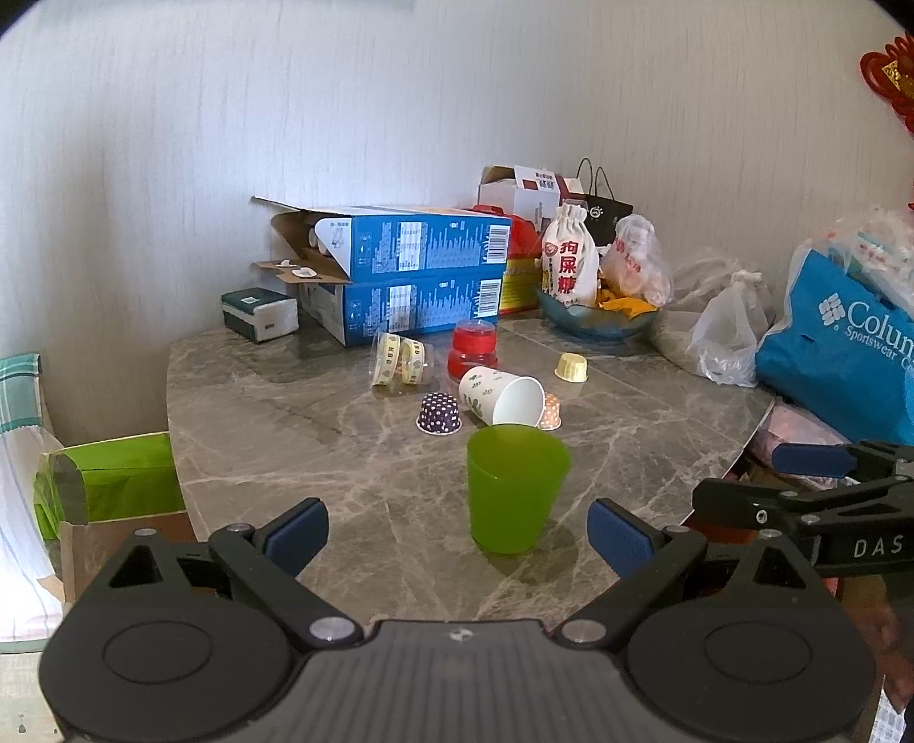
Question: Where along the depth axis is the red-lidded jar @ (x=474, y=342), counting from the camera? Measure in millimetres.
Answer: 546

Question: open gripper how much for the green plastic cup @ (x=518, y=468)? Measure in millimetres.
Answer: 64

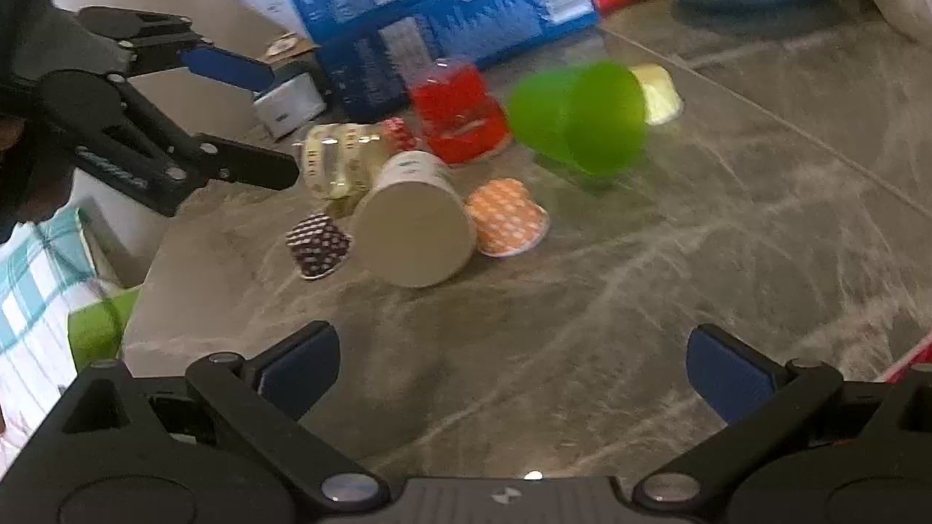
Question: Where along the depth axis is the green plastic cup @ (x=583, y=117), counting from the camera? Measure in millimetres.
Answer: 342

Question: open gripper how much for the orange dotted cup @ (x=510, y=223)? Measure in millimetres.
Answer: 41

